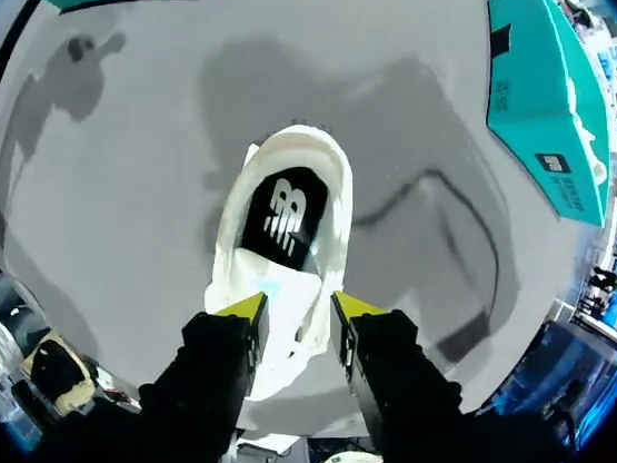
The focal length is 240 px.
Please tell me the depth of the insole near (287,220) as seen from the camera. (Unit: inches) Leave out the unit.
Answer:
7.3
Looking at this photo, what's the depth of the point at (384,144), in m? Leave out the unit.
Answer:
0.219
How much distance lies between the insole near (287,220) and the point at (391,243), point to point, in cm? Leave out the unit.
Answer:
12.7
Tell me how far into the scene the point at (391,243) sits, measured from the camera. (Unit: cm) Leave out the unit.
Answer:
24.8
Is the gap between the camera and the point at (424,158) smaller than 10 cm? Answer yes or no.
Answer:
no
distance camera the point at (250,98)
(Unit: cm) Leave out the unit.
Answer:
19.2
